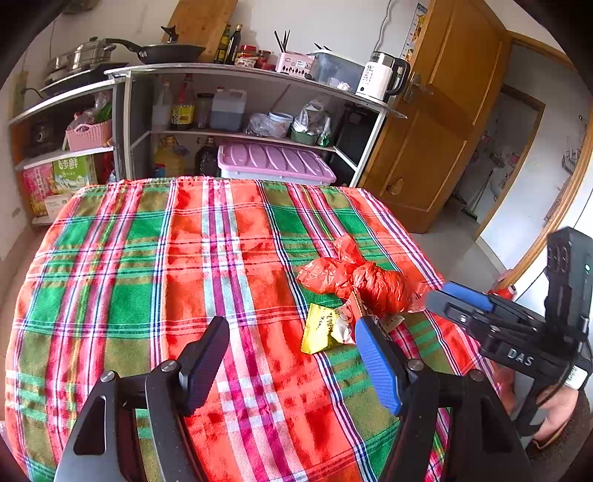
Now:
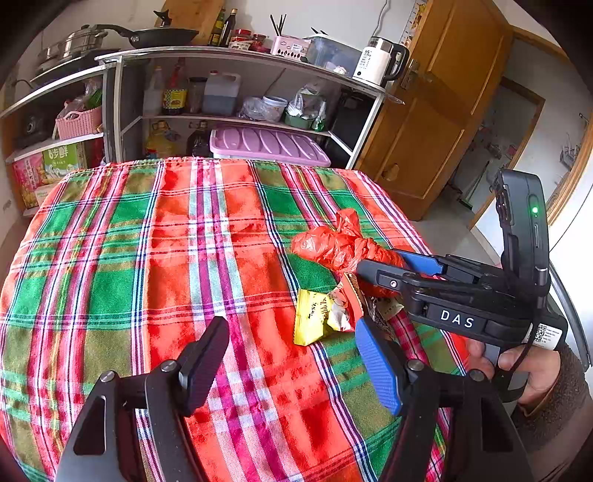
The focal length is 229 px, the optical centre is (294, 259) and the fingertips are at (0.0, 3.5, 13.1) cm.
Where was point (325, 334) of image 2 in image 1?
[329, 345]
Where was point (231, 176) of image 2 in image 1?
[241, 196]
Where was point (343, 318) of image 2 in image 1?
[346, 331]
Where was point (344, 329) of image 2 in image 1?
[346, 342]
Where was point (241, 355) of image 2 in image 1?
[252, 362]
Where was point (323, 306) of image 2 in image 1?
[329, 320]
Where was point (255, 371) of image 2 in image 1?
[265, 377]
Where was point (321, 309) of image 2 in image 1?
[327, 322]
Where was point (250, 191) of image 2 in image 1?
[259, 211]
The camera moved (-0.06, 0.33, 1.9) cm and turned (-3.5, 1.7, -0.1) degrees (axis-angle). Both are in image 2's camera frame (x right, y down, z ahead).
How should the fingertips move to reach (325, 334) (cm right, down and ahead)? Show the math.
Same point in image 1: (329, 345)
Lens distortion: small
With the camera's turn undone = (329, 345) rotated by (3.5, -1.7, 0.1) degrees = (321, 329)
Shift in y = 329 - 334 = -5 px, too small to triangulate
Estimated depth ≈ 17.2 cm
Right of the camera ≈ 2.5 cm
Down from the camera ≈ 5.9 cm
Offset = (right, down, depth) - fingertips = (2.5, 5.9, 17.2) - (0.0, 3.5, 13.1) = (2.5, 2.4, 4.1) cm
Would the fingertips close on that exact spot? no
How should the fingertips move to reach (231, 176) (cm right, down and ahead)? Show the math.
Same point in image 1: (241, 196)
Lens distortion: small
With the camera's turn undone = (241, 196) rotated by (3.5, -1.7, 0.1) degrees = (233, 180)
Shift in y = 180 - 176 = 4 px, too small to triangulate
Estimated depth ≈ 28.3 cm
Right of the camera ≈ -8.4 cm
Down from the camera ≈ -11.0 cm
Offset = (right, down, depth) - fingertips = (-8.4, -11.0, 28.3) - (0.0, 3.5, 13.1) = (-8.4, -14.5, 15.2) cm
Would the fingertips close on that exact spot? no
